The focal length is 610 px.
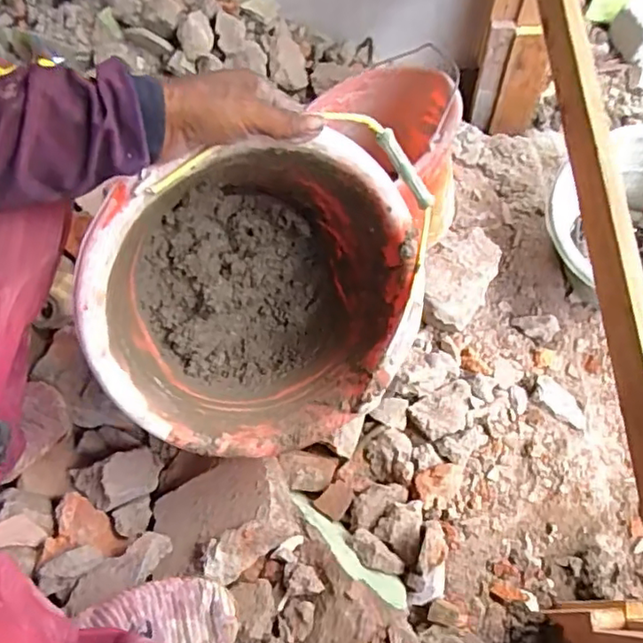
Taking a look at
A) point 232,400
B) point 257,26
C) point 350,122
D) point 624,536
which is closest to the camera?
point 350,122

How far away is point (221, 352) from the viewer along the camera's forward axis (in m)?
0.677

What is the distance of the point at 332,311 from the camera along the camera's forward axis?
679 millimetres

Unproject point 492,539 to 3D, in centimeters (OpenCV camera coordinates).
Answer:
(22.1, 28.2, 75.7)

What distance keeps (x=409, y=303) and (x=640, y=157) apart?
530 millimetres

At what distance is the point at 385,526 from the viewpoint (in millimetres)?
705

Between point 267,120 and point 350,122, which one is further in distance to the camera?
point 350,122

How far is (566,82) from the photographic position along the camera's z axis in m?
0.558

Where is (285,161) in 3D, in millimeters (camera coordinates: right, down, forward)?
(-31, -139, 554)

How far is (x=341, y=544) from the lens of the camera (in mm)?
686

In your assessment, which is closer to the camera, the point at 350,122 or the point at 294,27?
the point at 350,122

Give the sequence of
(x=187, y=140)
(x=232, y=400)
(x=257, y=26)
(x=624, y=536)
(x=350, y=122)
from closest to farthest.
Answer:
(x=187, y=140)
(x=350, y=122)
(x=232, y=400)
(x=624, y=536)
(x=257, y=26)

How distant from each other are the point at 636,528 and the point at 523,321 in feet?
1.056

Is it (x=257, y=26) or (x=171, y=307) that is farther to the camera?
(x=257, y=26)

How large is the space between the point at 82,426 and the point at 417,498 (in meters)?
0.434

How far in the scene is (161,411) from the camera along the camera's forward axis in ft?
1.788

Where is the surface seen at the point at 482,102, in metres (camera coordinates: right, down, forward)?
(0.273, -0.366, 1.049)

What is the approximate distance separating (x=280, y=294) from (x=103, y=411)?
0.880 feet

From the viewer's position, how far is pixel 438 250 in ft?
2.780

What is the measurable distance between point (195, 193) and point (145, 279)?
4.29 inches

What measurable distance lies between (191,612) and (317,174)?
41.5 centimetres

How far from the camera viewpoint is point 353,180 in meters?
0.550

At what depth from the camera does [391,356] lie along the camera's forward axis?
58.0cm
